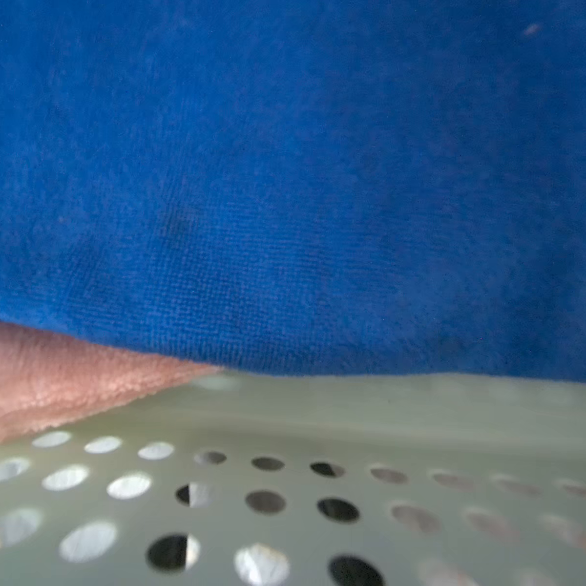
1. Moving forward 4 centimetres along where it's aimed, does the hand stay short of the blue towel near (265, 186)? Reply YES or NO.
NO
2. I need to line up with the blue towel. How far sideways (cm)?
0.6 centimetres to the right
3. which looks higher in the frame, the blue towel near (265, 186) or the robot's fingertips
The blue towel near (265, 186)
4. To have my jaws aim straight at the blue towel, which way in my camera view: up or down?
Up
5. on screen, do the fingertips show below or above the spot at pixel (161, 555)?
Above
